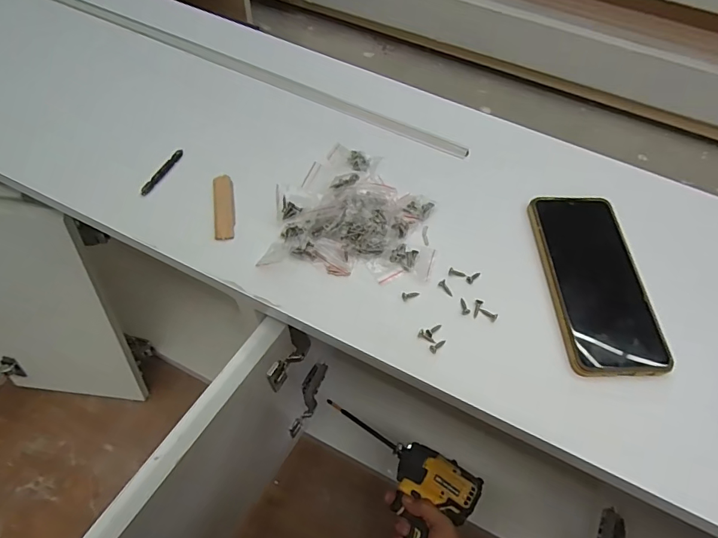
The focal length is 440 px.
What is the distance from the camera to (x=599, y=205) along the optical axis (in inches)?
16.78

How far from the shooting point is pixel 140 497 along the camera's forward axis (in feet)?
1.11

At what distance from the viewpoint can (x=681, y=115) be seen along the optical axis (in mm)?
1440

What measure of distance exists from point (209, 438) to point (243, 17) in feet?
4.18

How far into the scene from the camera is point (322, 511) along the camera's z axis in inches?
30.81

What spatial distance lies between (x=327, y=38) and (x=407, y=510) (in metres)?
1.69

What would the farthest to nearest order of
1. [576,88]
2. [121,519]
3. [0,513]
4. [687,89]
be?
[576,88]
[687,89]
[0,513]
[121,519]

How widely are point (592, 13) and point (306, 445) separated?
1576 mm

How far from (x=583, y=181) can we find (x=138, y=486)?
0.48m

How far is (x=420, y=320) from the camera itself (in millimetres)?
364

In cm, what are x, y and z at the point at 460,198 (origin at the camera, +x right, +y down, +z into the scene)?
(10.0, -7.0, 43.3)

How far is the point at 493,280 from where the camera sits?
0.39 metres

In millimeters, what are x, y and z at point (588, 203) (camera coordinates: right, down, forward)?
(221, -63, 426)

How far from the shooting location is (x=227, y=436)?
431 millimetres

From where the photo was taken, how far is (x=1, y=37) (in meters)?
0.65

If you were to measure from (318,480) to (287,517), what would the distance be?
0.08 m

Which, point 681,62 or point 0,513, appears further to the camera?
point 681,62

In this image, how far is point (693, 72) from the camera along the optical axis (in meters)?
1.37

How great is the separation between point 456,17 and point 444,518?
1598 mm

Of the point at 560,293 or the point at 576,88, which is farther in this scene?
the point at 576,88

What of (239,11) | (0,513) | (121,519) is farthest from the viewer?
(239,11)

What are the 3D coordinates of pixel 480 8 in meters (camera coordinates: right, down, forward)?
(0.422, -0.907, 1.534)

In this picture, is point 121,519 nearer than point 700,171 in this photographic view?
Yes
